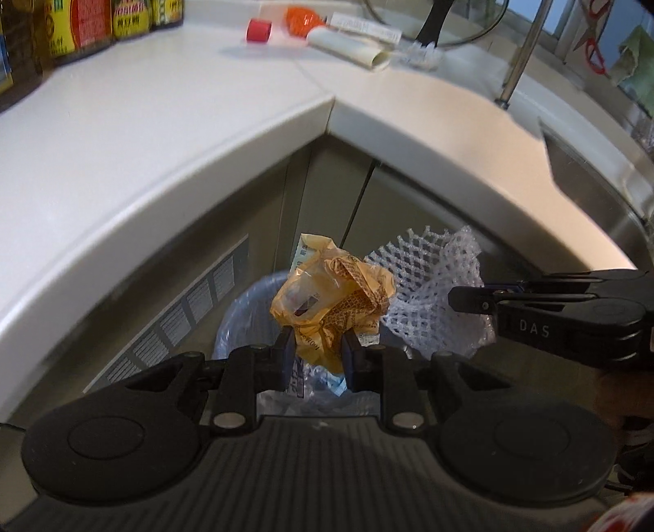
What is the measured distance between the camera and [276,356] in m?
0.108

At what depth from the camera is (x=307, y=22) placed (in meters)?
0.355

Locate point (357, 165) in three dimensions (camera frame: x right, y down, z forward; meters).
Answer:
(0.041, -0.099, 0.307)

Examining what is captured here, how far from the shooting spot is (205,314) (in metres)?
0.324

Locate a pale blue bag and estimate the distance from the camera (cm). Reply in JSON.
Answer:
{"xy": [241, 315], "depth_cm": 37.1}

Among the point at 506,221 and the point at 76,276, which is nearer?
the point at 76,276

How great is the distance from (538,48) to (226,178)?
0.846 m

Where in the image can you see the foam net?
[425, 282]

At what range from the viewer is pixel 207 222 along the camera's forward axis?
0.237 m

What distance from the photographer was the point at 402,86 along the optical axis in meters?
0.307

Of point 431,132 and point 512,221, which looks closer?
point 512,221

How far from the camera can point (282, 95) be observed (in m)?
0.229

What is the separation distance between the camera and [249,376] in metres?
0.083

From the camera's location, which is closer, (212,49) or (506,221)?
(506,221)

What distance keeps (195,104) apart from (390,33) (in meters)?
0.384

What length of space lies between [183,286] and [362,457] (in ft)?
0.800

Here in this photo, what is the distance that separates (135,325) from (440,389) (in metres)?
0.233

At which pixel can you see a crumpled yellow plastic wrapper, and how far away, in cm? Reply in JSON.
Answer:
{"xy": [331, 299], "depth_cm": 15.7}

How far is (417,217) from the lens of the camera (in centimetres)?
30.3

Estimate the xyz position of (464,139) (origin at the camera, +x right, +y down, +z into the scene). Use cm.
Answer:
(14.1, -11.7, 25.4)
